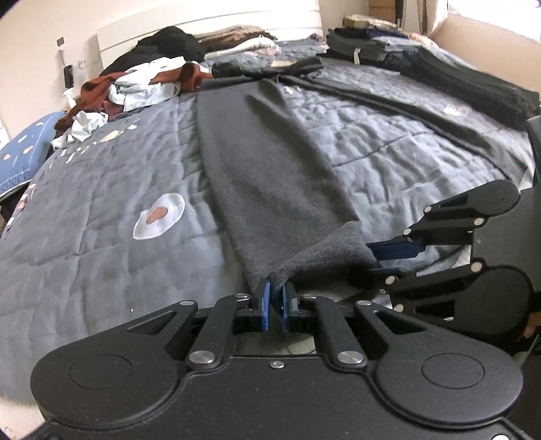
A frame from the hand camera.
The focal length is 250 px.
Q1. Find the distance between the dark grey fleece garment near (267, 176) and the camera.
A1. Around 28.2 cm

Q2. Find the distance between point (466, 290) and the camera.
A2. Around 10.6 cm

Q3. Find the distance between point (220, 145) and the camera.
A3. Around 34.4 cm

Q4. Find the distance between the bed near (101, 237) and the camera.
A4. Around 23.2 cm

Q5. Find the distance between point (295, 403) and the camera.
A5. Around 4.6 cm

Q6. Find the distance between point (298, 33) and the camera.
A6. Around 147.2 cm

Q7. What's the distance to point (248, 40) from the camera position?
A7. Around 123.8 cm

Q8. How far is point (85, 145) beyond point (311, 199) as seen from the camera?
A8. Around 19.6 cm

